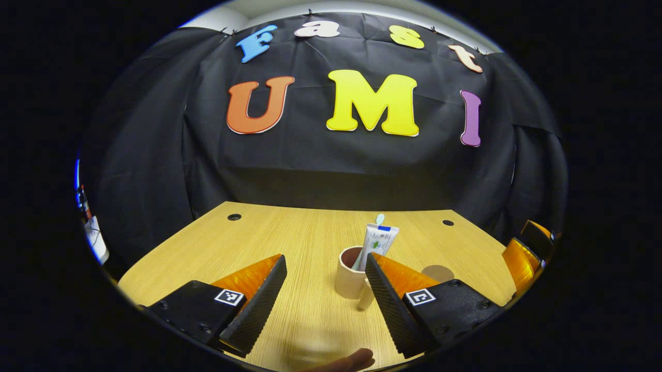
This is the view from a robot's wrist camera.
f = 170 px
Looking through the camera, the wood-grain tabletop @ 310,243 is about 413 mm away.
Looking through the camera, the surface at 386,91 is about 492 mm away.
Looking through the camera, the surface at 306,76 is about 503 mm away.
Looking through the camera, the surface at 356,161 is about 568 mm away.
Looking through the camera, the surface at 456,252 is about 334 mm away.
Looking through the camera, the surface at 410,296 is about 64 mm away.
